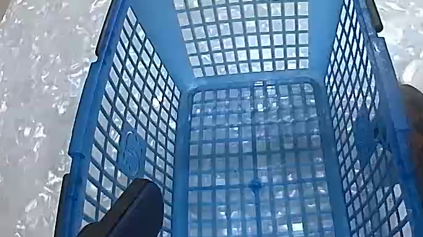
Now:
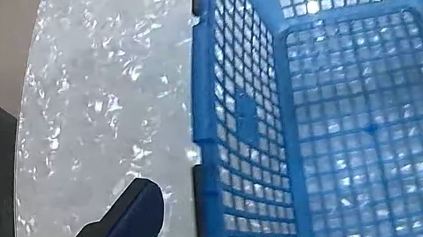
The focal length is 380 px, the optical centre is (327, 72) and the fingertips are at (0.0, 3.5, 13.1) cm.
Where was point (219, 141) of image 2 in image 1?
[92, 159]
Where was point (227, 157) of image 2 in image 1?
[99, 177]
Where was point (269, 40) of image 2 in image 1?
[175, 95]
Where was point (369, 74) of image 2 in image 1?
[262, 137]
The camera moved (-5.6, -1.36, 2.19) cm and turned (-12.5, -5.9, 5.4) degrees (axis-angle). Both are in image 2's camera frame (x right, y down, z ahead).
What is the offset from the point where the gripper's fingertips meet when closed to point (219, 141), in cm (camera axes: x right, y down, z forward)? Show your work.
Same point in image 1: (92, 159)
Lens distortion: too large to triangulate
Depth ≈ 17.5 cm
Right of the camera ≈ -5.2 cm
Down from the camera ≈ 3.3 cm
From the fingertips = (right, down, depth) - fingertips = (-5.2, 3.3, 17.5) - (0.0, 3.5, 13.1) = (-5.2, -0.2, 4.4) cm
If I closed now, would that point be between the fingertips? no
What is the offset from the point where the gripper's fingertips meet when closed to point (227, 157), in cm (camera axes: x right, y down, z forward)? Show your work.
Same point in image 1: (99, 177)
Lens distortion: too large to triangulate
Depth ≈ 18.1 cm
Right of the camera ≈ -5.0 cm
Down from the camera ≈ 4.2 cm
From the fingertips = (right, down, depth) - fingertips = (-5.0, 4.2, 18.1) - (0.0, 3.5, 13.1) = (-5.0, 0.7, 5.0) cm
If I closed now, would that point be between the fingertips? no
